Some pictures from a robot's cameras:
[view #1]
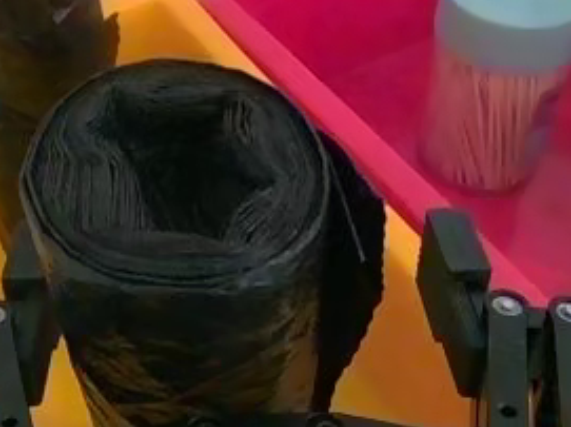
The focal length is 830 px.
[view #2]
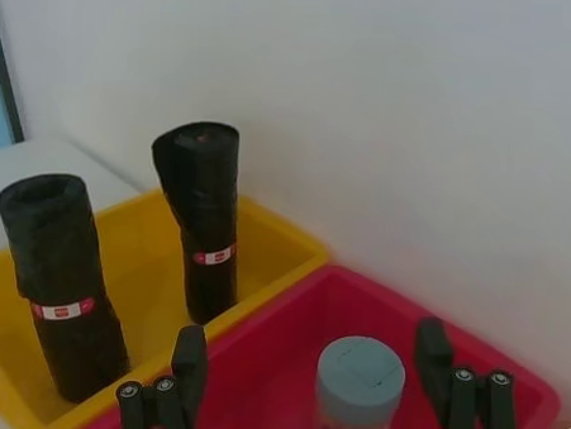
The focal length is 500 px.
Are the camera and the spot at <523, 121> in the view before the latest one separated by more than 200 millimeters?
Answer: yes
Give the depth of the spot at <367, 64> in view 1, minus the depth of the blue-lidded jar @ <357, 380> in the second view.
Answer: 109 millimeters
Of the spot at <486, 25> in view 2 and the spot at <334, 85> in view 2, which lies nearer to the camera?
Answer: the spot at <486, 25> in view 2
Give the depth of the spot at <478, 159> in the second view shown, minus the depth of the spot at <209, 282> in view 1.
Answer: 177 millimeters
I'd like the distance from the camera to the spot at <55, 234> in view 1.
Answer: 123 millimeters
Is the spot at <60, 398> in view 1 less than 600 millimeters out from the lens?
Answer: yes
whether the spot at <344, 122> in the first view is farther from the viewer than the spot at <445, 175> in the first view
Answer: no
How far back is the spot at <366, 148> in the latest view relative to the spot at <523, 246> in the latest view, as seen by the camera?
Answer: 56 millimeters
